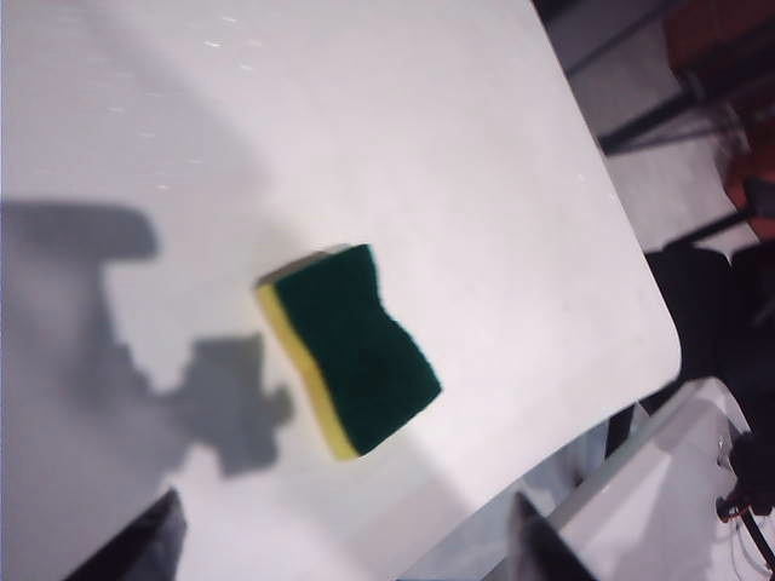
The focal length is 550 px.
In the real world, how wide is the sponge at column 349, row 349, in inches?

2.5 inches wide.

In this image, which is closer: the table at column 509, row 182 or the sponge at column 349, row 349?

I'd say the sponge.

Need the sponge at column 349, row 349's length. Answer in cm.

About 11.2 centimetres.

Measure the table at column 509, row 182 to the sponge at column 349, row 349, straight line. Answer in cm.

I get 23.3 centimetres.

